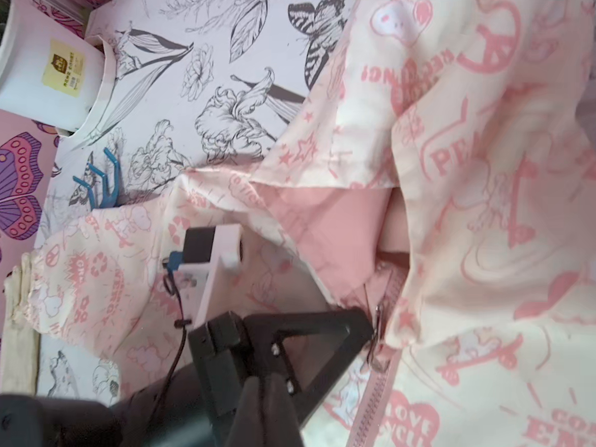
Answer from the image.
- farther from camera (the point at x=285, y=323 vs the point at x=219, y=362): point at x=285, y=323
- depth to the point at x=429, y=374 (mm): 217
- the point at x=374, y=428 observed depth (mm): 228
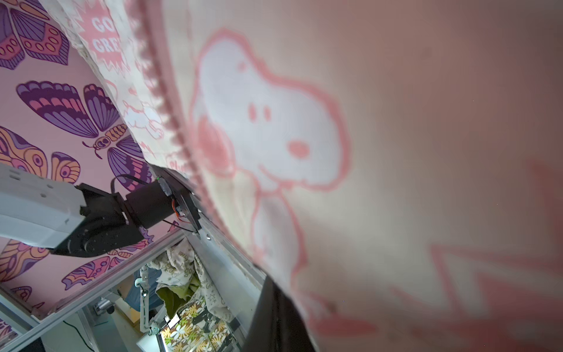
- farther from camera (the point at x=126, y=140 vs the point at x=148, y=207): point at x=126, y=140
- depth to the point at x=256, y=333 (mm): 62
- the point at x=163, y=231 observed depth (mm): 644
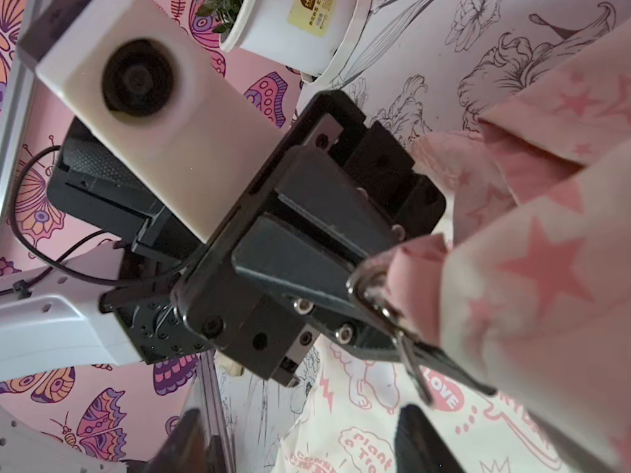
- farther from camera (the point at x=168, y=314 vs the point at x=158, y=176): point at x=168, y=314
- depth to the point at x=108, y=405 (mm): 805
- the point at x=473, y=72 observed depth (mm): 309
